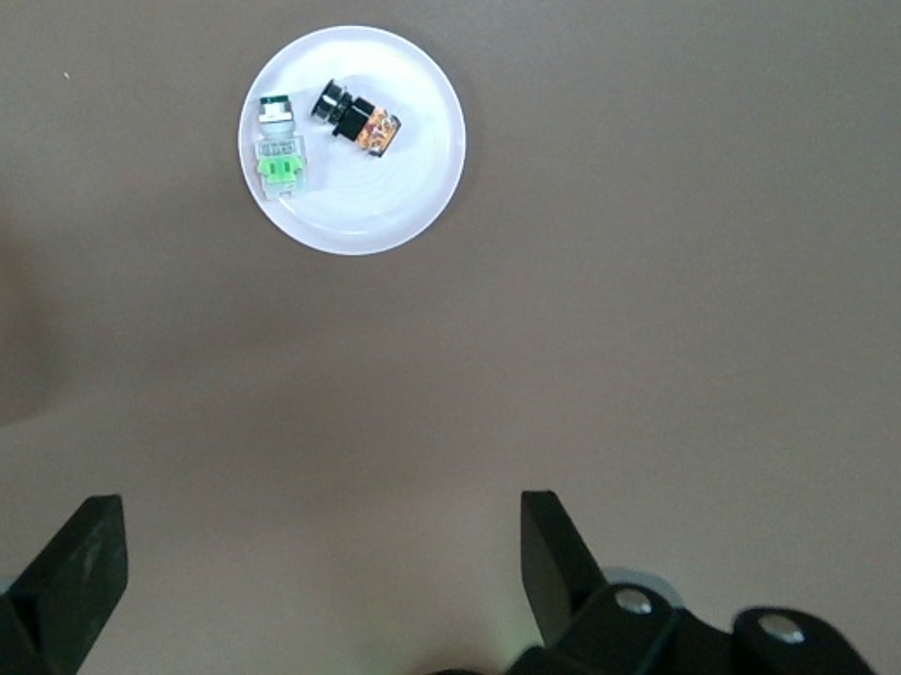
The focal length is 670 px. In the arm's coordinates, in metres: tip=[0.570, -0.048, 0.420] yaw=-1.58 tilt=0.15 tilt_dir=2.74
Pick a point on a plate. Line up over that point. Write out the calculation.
Plate: pixel (365, 205)
Where the gripper would land: (377, 207)
Offset right in the image ≈ -0.010 m
Offset up in the image ≈ 0.001 m
Image right, in the arm's axes = (cos(yaw), sin(yaw)) = (cos(-1.58), sin(-1.58)) = (-0.009, -1.000)
Image up, in the arm's axes = (-sin(yaw), cos(yaw)) = (1.000, -0.009)
Move = offset right · image right + offset up · image up = -0.010 · (-0.009, -1.000) + 0.001 · (1.000, -0.009) = (0.001, 0.010) m
Target = tip + move = (0.570, -0.048) + (0.001, 0.010) = (0.571, -0.038) m
Distance to move = √(0.001² + 0.010²) = 0.010 m
Lined up before the move (within 0.02 m)? 0.010 < 0.02, so yes
